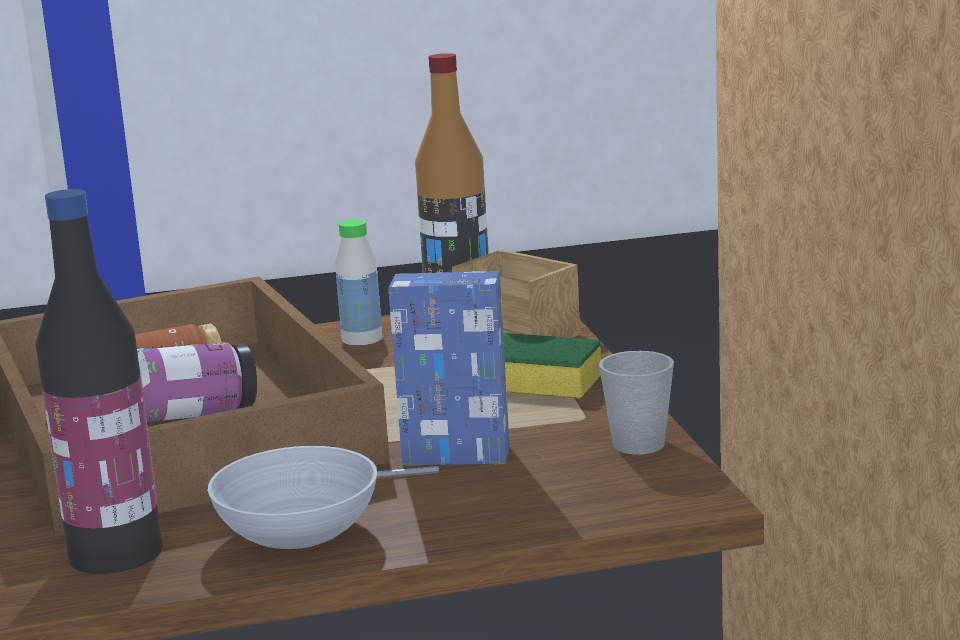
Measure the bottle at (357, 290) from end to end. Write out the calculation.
Actual size ≈ 13.9 cm
Edges: (352, 219), (362, 344)
Apparent size = √((362 − 352)² + (344 − 219)²) = 125 px
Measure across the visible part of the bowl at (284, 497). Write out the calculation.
Actual size ≈ 13.6 cm
Edges: (210, 497), (370, 497)
Apparent size = 370 − 210 = 160 px
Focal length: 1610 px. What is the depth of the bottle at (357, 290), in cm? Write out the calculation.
Distance from the camera = focal length × actual size ÷ apparent size = 1610 × 13.9 ÷ 125 = 179.0 cm
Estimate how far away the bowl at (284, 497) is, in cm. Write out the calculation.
Distance from the camera = focal length × actual size ÷ apparent size = 1610 × 13.6 ÷ 160 = 136.8 cm
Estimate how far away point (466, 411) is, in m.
1.427
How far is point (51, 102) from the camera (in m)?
4.253
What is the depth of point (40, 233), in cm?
434.9
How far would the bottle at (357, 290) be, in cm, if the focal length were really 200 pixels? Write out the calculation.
Distance from the camera = focal length × actual size ÷ apparent size = 200 × 13.9 ÷ 125 = 22.2 cm
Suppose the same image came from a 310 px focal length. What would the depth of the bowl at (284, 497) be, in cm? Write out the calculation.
Distance from the camera = focal length × actual size ÷ apparent size = 310 × 13.6 ÷ 160 = 26.4 cm
